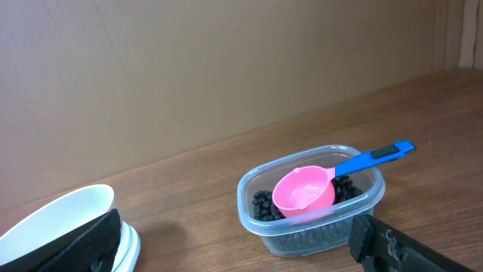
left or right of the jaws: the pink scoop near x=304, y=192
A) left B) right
B) right
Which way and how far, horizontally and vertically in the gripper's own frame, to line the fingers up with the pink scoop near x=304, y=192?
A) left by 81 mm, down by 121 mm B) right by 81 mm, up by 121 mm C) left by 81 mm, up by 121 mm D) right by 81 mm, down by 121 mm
D) right by 81 mm, down by 121 mm
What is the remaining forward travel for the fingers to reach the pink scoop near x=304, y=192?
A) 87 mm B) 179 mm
B) 179 mm
